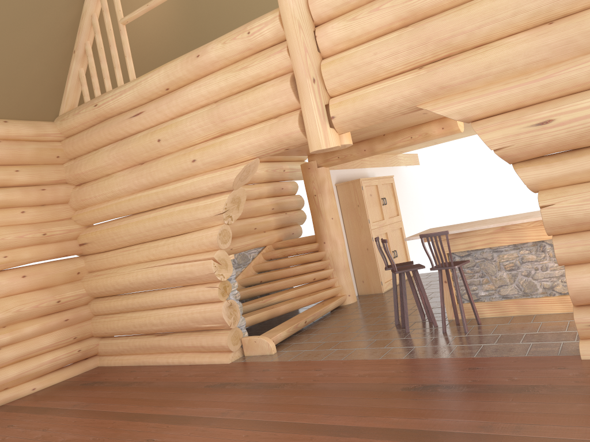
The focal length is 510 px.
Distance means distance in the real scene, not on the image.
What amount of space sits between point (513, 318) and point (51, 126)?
8.01 meters

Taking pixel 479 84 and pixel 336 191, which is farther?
pixel 336 191

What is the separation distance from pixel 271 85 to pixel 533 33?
9.94 ft

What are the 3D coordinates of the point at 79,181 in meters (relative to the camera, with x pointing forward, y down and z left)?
(8.92, -0.70, 3.77)

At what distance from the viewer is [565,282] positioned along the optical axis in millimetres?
6467

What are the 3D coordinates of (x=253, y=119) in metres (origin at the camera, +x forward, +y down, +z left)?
(6.78, -1.34, 0.55)

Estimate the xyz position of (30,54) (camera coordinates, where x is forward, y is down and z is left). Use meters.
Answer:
(8.14, -2.65, 4.21)

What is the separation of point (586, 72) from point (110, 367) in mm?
8032

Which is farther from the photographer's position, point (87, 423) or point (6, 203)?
point (6, 203)

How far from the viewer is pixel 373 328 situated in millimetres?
7683

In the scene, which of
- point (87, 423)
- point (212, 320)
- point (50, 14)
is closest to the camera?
point (87, 423)

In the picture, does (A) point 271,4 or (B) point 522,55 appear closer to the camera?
(B) point 522,55

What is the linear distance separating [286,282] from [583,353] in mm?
5609

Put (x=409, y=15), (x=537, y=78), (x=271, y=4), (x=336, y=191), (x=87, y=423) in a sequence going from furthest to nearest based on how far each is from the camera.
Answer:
(x=271, y=4)
(x=336, y=191)
(x=87, y=423)
(x=409, y=15)
(x=537, y=78)

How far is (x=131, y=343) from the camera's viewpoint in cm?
855

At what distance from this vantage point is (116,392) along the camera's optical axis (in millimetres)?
6999

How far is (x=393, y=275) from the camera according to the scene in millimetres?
7634

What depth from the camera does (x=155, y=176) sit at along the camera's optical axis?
777 centimetres

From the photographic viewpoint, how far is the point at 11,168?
8238 mm

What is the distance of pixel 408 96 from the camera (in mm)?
5543

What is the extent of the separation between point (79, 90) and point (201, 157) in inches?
131

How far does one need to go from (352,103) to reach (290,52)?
1038 mm

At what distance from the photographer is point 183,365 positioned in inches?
307
